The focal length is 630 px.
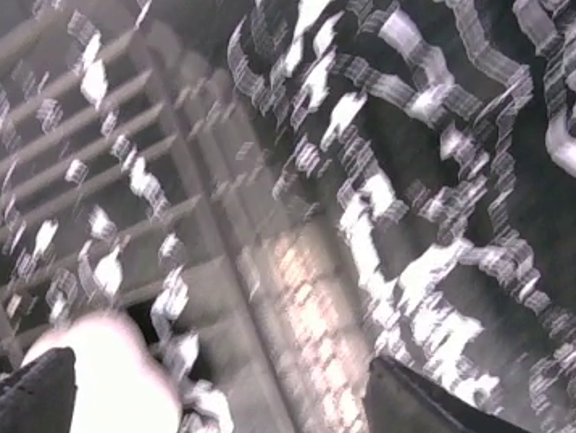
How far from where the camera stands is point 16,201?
363 mm

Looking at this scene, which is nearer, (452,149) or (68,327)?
(452,149)

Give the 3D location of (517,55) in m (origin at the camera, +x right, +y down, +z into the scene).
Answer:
(0.088, -0.061, 0.261)

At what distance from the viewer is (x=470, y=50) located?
267 millimetres

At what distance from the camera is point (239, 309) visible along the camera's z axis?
0.322m

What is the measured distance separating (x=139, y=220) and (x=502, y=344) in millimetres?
189

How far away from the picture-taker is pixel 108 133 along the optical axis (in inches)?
13.11

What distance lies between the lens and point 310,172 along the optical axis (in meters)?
0.297

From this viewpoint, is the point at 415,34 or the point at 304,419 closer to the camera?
the point at 415,34

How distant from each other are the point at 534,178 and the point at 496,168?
0.050ft

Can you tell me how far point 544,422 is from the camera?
0.278 m

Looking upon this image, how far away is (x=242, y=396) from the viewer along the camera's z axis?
0.329 meters

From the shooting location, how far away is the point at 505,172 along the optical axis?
269 millimetres

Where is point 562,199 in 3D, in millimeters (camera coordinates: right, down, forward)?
(107, -6, 263)

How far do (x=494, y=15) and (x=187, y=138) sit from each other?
0.145 metres

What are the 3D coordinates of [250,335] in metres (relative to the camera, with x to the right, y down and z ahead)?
(-0.019, 0.061, 0.322)

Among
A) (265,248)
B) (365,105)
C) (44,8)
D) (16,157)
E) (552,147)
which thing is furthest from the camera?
(16,157)

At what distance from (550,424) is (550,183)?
0.104 m

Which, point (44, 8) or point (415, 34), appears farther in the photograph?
point (44, 8)

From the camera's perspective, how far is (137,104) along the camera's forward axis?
1.062 ft

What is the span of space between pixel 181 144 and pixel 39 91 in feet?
0.307

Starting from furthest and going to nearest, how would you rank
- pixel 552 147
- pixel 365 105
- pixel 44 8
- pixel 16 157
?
pixel 16 157 → pixel 44 8 → pixel 365 105 → pixel 552 147

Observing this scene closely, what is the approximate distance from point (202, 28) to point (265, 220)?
0.312ft
